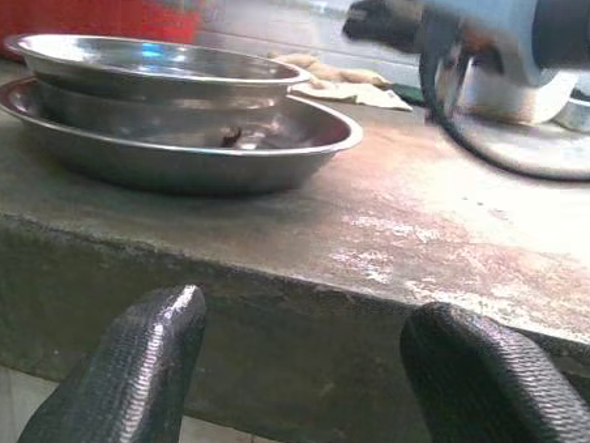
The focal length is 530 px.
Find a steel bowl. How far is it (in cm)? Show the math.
Pixel: (146, 82)
Edges: (23, 56), (288, 89)
Span in the image = √((288 − 23)² + (89 − 56)²) = 267 px
Actual span ≈ 12.0 cm
Distance = focal length × actual span / span in the image = 530 × 12.0 / 267 = 23.8 cm
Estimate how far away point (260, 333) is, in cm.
19.5
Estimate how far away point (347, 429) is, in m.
0.204
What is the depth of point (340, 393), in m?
0.198
